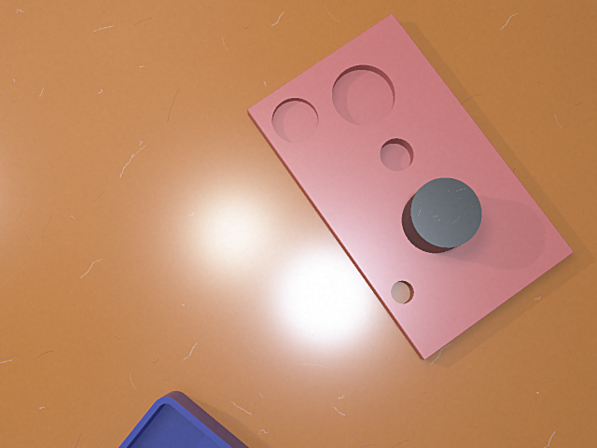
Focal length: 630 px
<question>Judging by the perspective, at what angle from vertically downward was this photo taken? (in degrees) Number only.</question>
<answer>8</answer>
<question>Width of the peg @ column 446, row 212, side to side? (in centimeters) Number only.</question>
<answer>4.6</answer>
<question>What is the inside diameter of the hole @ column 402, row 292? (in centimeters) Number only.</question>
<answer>1.6</answer>
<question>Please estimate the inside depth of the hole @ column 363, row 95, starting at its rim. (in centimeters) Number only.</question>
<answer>0.9</answer>
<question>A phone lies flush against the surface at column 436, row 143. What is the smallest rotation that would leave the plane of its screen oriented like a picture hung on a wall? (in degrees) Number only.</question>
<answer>90</answer>
